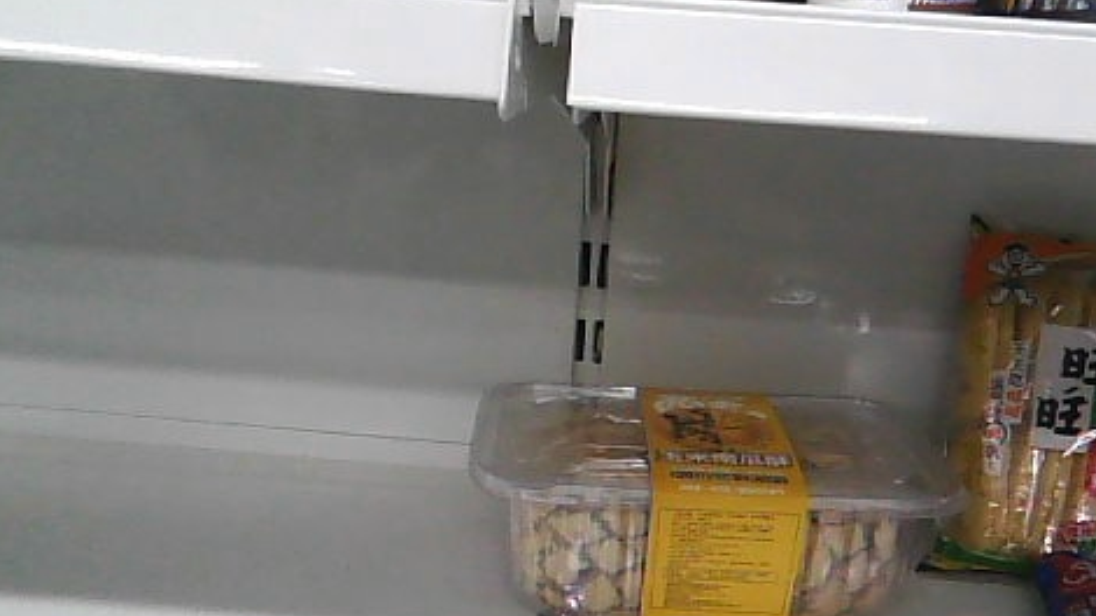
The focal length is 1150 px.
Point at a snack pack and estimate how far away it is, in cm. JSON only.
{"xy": [1050, 432], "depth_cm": 65.0}
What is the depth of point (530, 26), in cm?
34.0
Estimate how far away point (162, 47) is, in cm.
33.0
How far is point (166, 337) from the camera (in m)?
0.74
